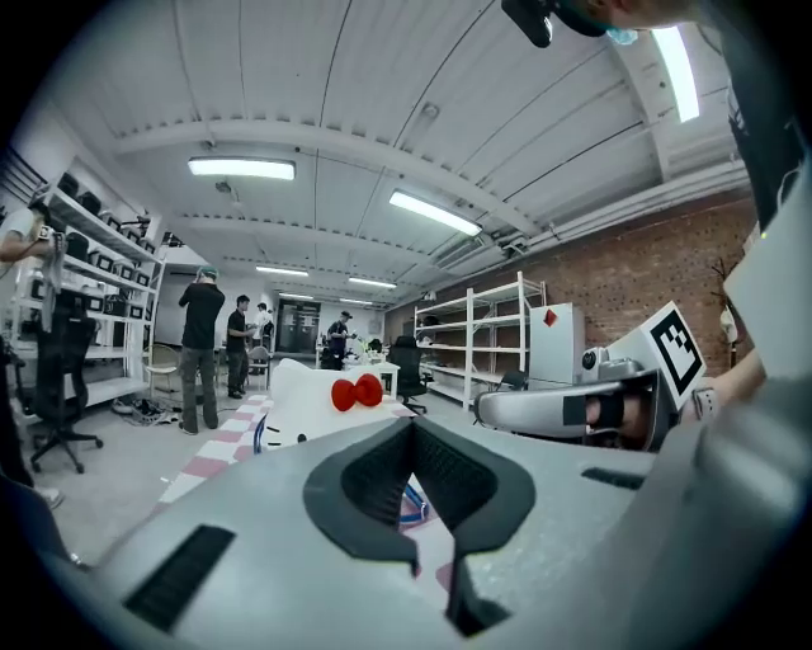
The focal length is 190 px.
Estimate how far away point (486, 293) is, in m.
2.912
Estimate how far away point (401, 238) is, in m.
3.404
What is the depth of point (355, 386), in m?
0.344
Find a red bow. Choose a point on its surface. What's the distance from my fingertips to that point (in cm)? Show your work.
Where the fingertips would meet: pixel (421, 412), depth ≈ 11.0 cm
Red bow: pixel (368, 391), depth ≈ 35.0 cm
Forward = object depth − fingertip depth = 35.0 − 11.0 = 24.0 cm
Right of the fingertips ≈ -8.3 cm
Down from the fingertips ≈ 7.4 cm
Straight-line distance = √(forward² + right² + down²) = √(24.0² + (-8.3)² + 7.4²) = 26.5 cm
